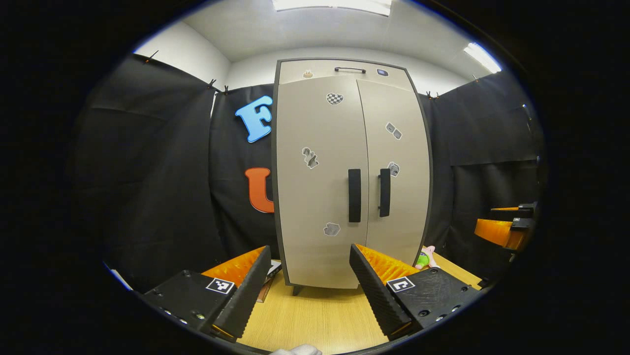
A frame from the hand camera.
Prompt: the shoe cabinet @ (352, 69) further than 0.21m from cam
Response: Yep.

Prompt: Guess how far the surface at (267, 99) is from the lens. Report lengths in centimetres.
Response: 102.7

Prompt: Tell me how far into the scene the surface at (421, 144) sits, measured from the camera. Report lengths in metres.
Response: 0.415

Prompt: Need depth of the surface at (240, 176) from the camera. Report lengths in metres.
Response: 1.023

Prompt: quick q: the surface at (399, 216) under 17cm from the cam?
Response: Nope.

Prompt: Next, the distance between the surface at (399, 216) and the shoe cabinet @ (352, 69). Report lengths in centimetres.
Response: 63.2

